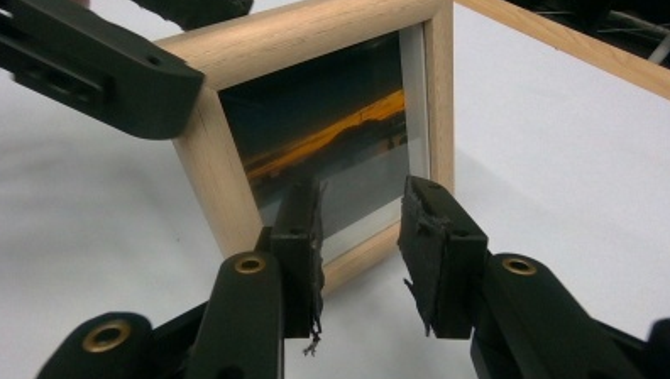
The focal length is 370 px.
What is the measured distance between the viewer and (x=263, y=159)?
0.404ft

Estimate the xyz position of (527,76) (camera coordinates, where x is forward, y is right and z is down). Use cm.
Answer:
(31.0, 16.0, -9.4)

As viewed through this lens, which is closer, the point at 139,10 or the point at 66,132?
the point at 66,132

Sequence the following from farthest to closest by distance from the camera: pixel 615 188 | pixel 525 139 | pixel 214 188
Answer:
pixel 525 139 > pixel 615 188 > pixel 214 188

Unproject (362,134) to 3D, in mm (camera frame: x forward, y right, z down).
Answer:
(159, 12, -24)

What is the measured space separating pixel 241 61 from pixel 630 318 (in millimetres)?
213

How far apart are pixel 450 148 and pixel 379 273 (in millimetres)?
73

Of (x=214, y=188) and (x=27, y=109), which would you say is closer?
(x=214, y=188)

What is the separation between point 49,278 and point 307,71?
0.554ft

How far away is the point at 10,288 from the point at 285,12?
18.8 centimetres

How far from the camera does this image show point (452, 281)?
3.02 inches

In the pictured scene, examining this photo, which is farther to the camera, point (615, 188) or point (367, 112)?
point (615, 188)

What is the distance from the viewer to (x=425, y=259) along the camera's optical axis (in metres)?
0.085

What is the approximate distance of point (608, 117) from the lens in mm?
281

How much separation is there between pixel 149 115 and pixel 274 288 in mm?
58

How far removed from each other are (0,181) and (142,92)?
20.0cm

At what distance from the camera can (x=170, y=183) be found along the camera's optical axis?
220mm

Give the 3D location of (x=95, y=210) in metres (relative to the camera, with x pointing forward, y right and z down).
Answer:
(0.205, -0.136, 0.012)

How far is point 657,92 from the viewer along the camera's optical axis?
1.109 ft

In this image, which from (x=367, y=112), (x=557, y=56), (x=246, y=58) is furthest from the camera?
(x=557, y=56)

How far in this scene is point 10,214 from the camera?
200 millimetres

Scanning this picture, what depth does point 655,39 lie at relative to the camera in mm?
1457

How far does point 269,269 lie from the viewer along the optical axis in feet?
0.224
